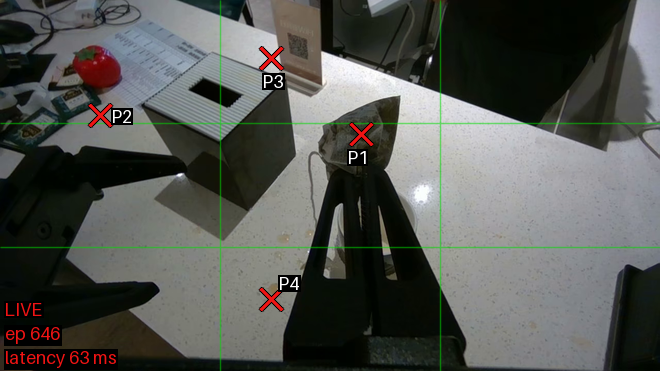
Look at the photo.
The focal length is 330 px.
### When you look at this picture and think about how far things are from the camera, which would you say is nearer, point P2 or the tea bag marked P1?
The tea bag marked P1

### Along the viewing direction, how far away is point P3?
72.3 cm

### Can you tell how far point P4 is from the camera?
42.4 cm

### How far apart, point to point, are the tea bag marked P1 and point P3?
65.2 cm

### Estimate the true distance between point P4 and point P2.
50.3 cm

